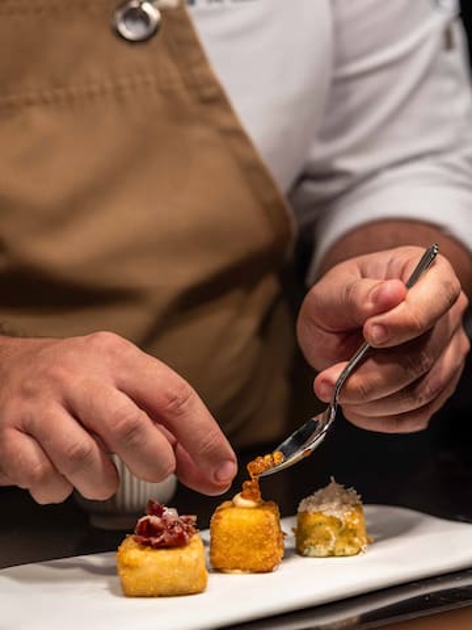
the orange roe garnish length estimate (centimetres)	2.5
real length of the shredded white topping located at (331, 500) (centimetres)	2.7
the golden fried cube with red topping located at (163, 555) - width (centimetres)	3.7
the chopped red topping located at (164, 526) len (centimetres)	2.5
